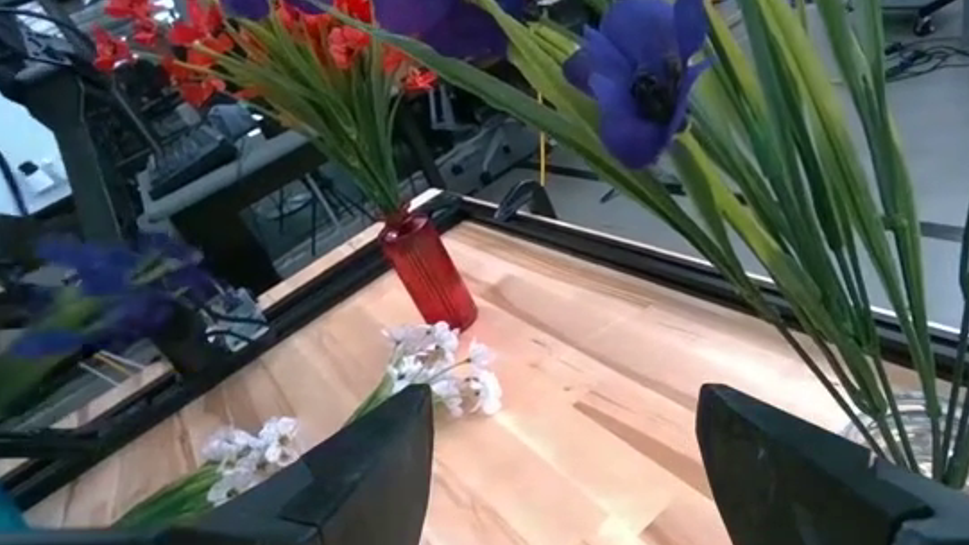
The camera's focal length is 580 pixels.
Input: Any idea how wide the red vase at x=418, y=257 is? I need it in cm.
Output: 4.8
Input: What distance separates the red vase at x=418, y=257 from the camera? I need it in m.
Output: 0.524
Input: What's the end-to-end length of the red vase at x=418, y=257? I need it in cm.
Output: 12.0
